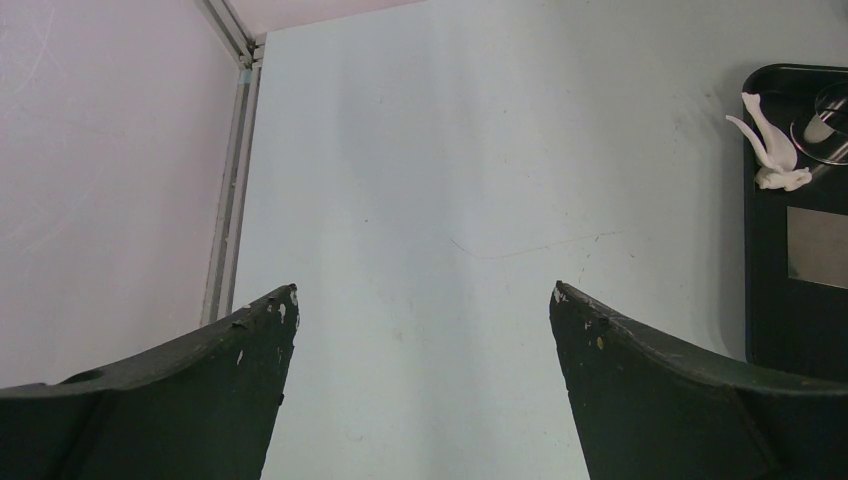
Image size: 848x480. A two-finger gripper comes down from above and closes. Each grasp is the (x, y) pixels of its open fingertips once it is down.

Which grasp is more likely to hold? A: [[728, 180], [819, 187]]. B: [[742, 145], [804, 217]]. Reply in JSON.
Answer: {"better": "A", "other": "finger_hits_object"}

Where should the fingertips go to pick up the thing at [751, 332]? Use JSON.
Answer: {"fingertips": [[724, 218], [766, 221]]}

